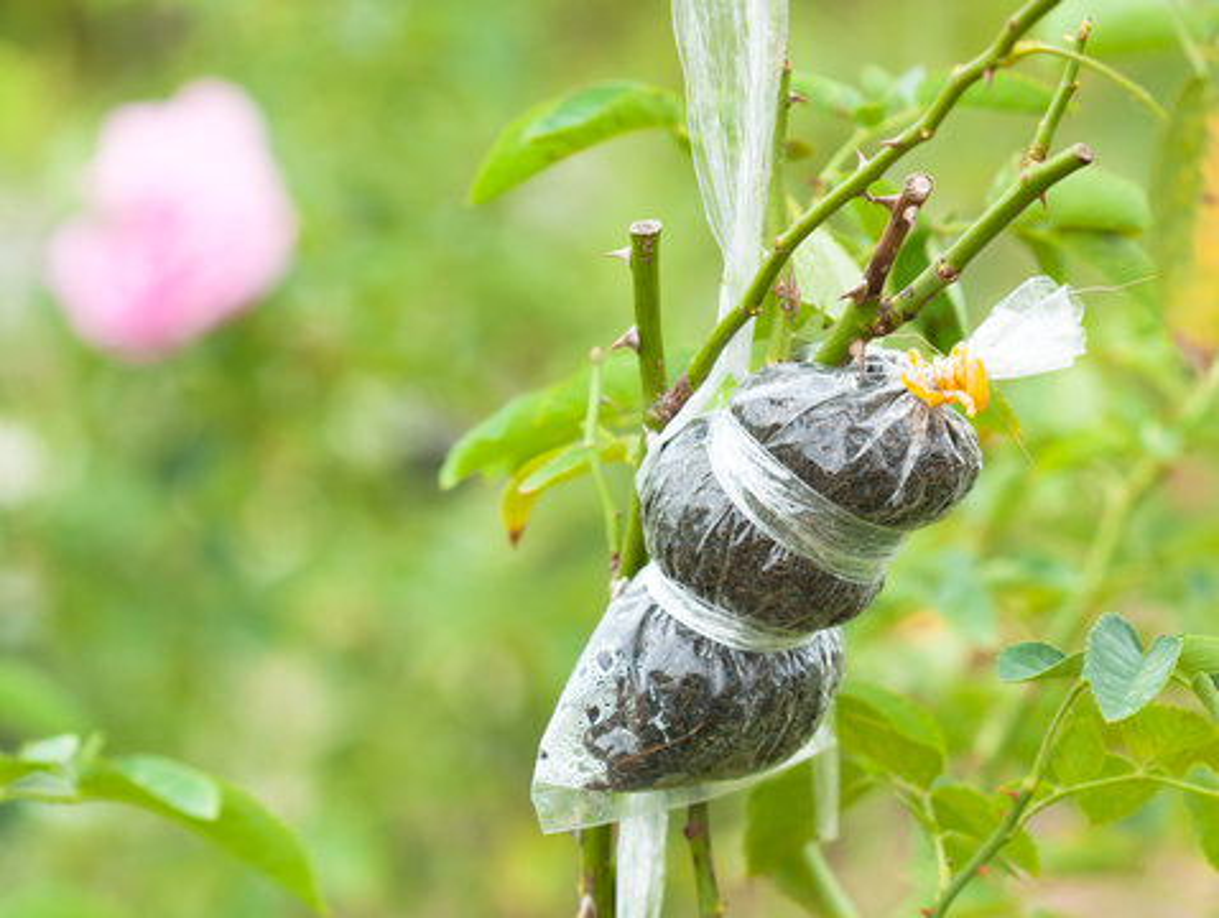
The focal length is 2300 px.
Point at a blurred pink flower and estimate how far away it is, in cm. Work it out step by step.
Location: (174, 223)
Endpoints: (103, 348), (246, 95)
Apparent size = sqrt((246 - 103)**2 + (348 - 95)**2) = 291 px
Actual size ~ 8.0 cm
Depth = focal length * actual size / apparent size = 2300 * 8.0 / 291 = 63.2 cm
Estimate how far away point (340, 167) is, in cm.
76.4
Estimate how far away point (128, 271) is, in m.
0.629
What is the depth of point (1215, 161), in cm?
28.4
